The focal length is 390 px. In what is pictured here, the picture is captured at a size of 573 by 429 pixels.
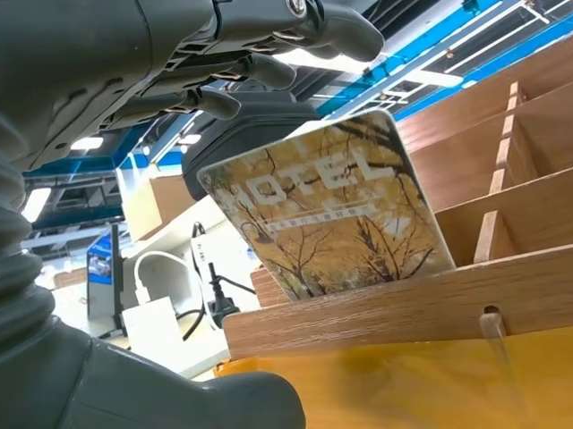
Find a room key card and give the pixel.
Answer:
[325,206]

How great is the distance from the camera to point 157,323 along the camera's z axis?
1.349 ft

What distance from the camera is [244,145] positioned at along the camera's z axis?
0.691 m

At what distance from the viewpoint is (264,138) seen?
695 mm

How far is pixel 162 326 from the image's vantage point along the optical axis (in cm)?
41.4
